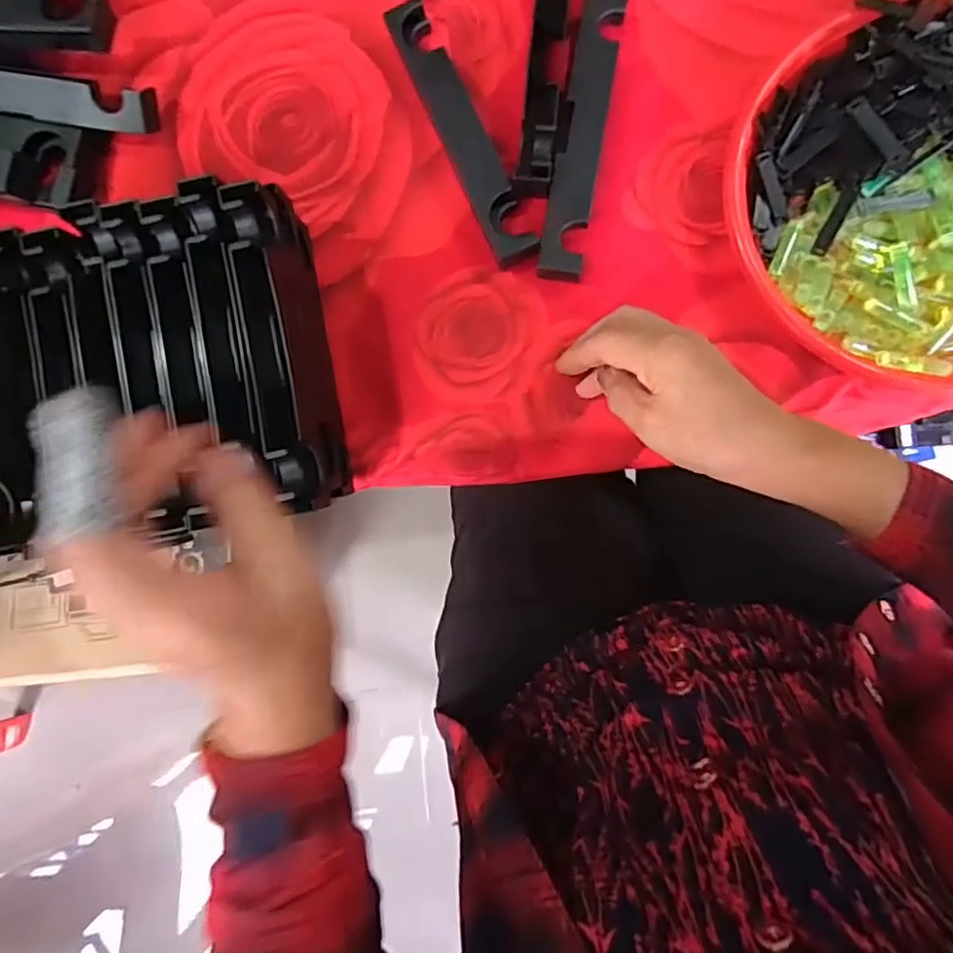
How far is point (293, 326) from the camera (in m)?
0.383
